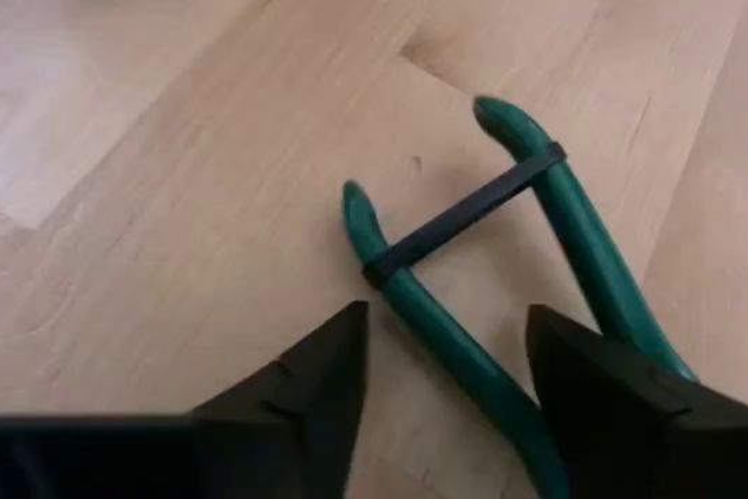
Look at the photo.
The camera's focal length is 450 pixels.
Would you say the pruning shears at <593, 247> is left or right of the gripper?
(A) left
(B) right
(B)
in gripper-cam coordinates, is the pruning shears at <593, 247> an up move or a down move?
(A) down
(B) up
(B)
